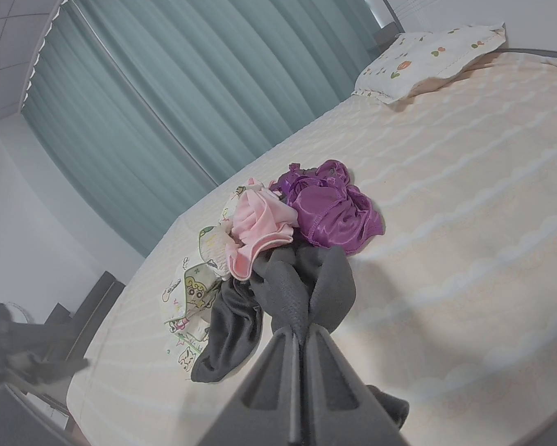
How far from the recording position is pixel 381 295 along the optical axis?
0.627ft

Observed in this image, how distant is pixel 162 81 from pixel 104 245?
2002 millimetres

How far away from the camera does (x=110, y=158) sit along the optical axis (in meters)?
1.77

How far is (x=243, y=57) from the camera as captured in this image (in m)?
1.21

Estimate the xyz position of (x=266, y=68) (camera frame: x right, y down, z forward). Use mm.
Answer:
(-101, -1051, 1249)

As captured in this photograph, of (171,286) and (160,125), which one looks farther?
(160,125)

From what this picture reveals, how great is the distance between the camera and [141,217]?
7.154 feet

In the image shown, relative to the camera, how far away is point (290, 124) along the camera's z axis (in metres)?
1.47

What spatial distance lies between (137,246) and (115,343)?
228.9 centimetres

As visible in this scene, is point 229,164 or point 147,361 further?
point 229,164

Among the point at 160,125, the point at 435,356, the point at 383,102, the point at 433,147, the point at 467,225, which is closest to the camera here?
the point at 435,356

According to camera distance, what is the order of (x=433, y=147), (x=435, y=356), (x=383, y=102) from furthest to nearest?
1. (x=383, y=102)
2. (x=433, y=147)
3. (x=435, y=356)

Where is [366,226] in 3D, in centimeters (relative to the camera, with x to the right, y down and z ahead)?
(10.8, 0.4, 24.8)

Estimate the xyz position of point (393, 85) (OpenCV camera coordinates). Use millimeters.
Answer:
(332, -404, 500)

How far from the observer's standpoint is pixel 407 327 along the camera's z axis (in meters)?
0.15

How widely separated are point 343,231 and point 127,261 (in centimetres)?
294.2

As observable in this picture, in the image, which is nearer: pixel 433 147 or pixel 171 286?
pixel 433 147

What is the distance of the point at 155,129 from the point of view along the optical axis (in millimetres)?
1572

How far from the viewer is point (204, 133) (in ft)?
5.15

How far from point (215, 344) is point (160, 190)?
204.4 cm

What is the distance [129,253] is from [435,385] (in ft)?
10.16

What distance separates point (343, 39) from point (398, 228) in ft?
4.98

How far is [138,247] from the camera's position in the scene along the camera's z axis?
250.1 cm
